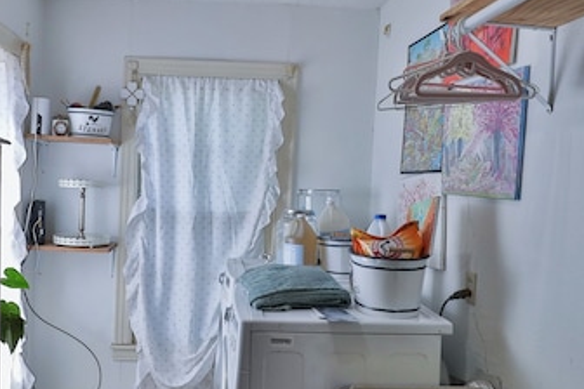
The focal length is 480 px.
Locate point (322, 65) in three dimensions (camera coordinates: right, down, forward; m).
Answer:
(0.16, -0.76, 2.81)

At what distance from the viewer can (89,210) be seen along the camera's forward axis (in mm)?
2588

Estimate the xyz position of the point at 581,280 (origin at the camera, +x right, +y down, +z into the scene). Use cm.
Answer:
(69, 20, 130)

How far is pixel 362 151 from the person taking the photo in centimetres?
287

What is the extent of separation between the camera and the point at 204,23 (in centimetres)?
264

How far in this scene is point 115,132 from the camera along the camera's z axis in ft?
8.52

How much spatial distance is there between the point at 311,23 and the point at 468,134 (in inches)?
53.2

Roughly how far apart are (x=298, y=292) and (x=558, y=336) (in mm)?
729

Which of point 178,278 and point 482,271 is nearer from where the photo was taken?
point 482,271

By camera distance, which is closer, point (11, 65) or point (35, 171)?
point (11, 65)

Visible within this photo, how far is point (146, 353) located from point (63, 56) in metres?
1.73

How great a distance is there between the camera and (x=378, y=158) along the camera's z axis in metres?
2.76

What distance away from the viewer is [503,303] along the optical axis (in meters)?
1.61

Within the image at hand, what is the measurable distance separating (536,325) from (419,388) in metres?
0.38

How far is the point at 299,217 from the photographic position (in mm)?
2312

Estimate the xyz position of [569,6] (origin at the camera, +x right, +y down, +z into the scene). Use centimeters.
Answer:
(62, -44, 119)

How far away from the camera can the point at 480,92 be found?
1.39 metres

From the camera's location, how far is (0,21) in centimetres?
193

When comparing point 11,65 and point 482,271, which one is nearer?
point 482,271

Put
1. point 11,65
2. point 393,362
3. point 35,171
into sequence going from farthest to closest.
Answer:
point 35,171 → point 11,65 → point 393,362

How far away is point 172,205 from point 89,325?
2.75 ft

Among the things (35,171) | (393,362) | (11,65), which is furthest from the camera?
(35,171)

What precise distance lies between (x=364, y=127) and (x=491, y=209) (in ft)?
4.20
